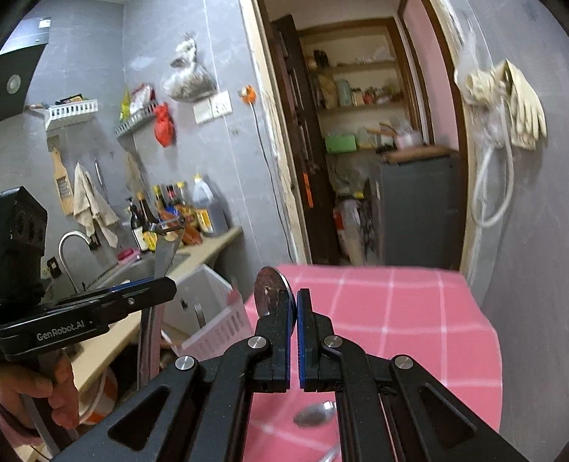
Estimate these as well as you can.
Prompt: Find the distance between the spot at (411, 100) and the spot at (327, 130).
Options: 437.8 cm | 142.0 cm | 80.9 cm | 249.3 cm
Response: 80.9 cm

Prompt: What's the distance between the spot at (151, 144) and the spot at (444, 277)?
Options: 85.9 cm | 123.5 cm
Response: 123.5 cm

Prompt: What distance is there between the spot at (234, 283) and the spot at (120, 109)?
Options: 65.5 cm | 111.2 cm
Response: 111.2 cm

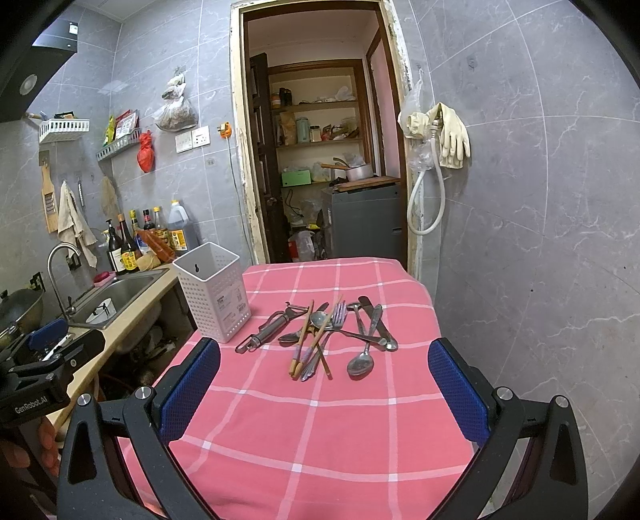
Prompt: Find the distance between the spot at (314, 222) and the spot at (287, 426).
Options: 379.7 cm | 699.0 cm | 206.2 cm
Response: 206.2 cm

Prompt: What's the distance between the spot at (382, 92) and the spot at (219, 331)?
Options: 193.9 cm | 118.1 cm
Response: 193.9 cm

Prompt: What distance is there between the spot at (402, 317) and the spot at (364, 154)?
Options: 194.9 cm | 99.1 cm
Response: 194.9 cm

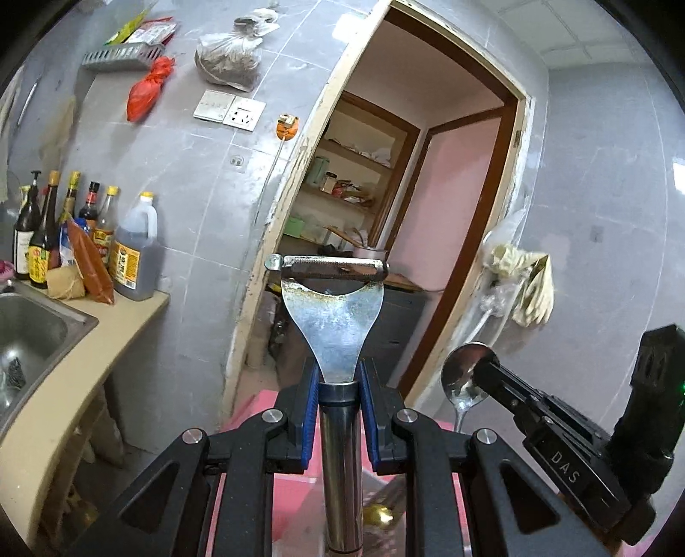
Prompt: Find the distance between the spot at (418, 212) and the spot at (122, 226).
Options: 339.2 cm | 162.7 cm
Response: 162.7 cm

Prompt: What's the distance between the spot at (190, 425) and the spot at (465, 222)?
Options: 69.0 cm | 150.7 cm | 102.0 cm | 46.7 cm
Response: 150.7 cm

Prompt: What distance is there between the spot at (378, 245) and the spot at (464, 168)?
Options: 90.2 cm | 170.7 cm
Response: 90.2 cm

